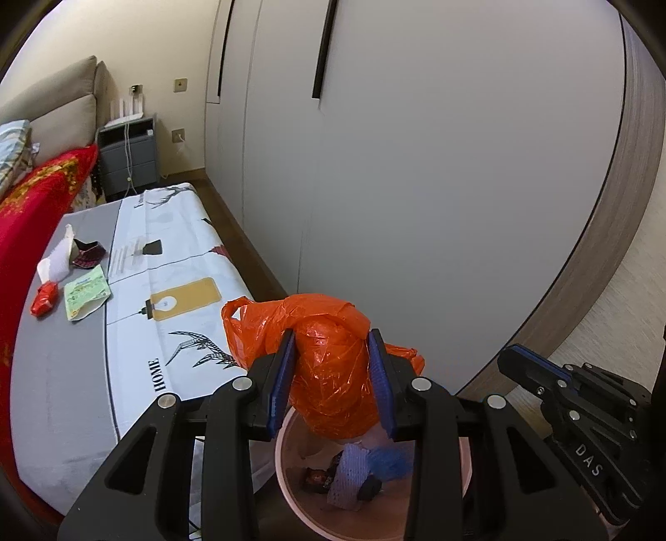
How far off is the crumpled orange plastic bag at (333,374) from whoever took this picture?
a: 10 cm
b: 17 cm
a
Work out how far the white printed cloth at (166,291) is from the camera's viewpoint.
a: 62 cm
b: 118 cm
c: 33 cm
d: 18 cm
c
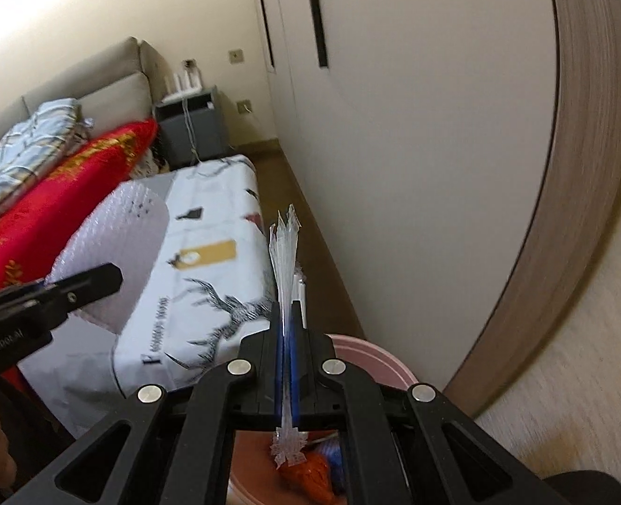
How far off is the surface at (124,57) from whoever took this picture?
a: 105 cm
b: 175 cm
a
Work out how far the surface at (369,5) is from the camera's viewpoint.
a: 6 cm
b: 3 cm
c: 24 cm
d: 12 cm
c
